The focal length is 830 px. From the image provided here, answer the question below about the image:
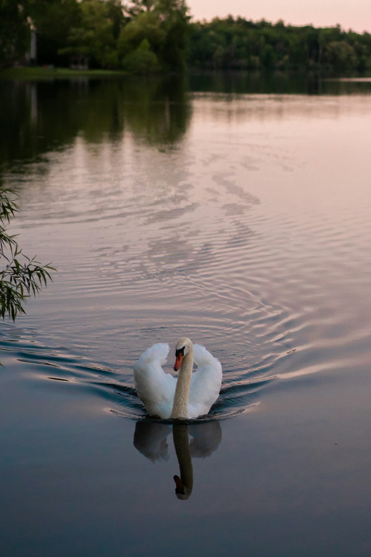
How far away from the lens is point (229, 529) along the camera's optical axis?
7807 mm

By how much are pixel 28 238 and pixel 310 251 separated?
633 cm

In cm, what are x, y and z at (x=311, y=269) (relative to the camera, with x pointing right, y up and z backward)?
(255, 19, -1675)

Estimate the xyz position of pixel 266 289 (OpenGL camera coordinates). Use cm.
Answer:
(149, -21, -1520)

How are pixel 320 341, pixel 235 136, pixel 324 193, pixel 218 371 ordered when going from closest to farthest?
1. pixel 218 371
2. pixel 320 341
3. pixel 324 193
4. pixel 235 136

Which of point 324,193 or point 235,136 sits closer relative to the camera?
point 324,193

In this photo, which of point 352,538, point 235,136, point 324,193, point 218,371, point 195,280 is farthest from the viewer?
point 235,136

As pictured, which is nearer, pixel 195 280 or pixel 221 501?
pixel 221 501

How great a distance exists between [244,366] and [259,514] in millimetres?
3796

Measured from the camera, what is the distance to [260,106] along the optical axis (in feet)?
213

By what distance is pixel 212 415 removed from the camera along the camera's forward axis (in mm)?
10229

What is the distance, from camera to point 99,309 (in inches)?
544

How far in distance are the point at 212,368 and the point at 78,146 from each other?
27.5 metres

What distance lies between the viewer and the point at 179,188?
25983 millimetres

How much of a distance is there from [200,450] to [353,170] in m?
23.5

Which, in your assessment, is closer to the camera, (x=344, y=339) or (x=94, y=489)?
(x=94, y=489)

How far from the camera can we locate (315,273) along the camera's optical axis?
54.0ft

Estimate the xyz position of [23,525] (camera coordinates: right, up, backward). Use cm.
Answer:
(-152, -232, -782)

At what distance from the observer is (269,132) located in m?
44.6

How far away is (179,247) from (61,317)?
539 cm

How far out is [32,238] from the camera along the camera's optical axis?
18717mm

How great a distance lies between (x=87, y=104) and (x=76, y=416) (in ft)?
171

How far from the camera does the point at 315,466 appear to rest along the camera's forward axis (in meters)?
9.01
